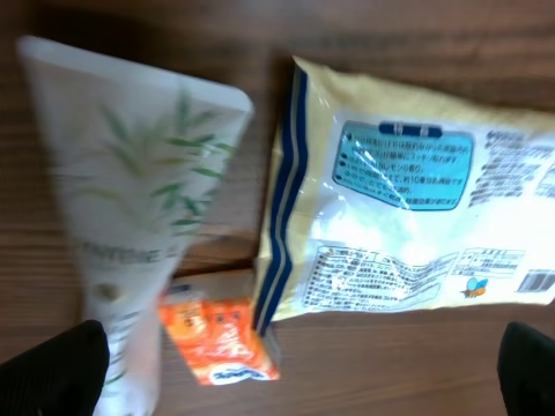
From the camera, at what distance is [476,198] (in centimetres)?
16.9

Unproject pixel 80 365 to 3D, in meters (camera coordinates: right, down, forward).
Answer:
(-0.043, 0.035, 0.084)

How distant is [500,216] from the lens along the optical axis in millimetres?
180

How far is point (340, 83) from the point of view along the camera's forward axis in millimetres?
142

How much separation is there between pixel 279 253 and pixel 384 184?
0.06 metres

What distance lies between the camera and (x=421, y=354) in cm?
29.5

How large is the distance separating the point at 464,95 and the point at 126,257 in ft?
0.54

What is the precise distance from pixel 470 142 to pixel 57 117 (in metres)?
0.16

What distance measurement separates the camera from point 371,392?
316 millimetres

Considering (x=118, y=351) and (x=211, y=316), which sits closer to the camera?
(x=118, y=351)

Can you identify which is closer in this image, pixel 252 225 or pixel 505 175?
pixel 505 175

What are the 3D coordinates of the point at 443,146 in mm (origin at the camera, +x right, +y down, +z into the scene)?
(69, -26, 151)

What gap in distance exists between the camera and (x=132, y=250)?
14.5 cm

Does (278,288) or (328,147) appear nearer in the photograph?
(328,147)

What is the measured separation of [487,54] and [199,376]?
0.23 m

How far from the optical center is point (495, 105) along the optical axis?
0.18m

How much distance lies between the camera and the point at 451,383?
0.33 metres
